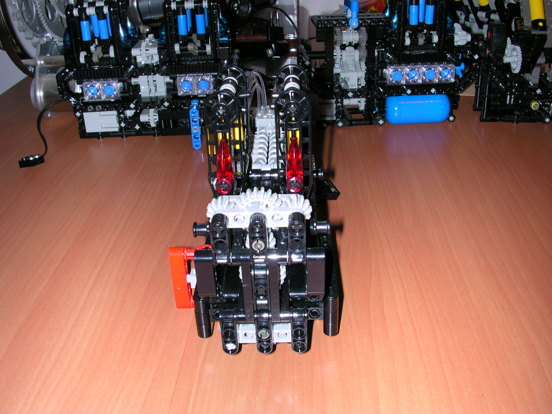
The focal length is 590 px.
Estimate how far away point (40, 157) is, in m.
0.53
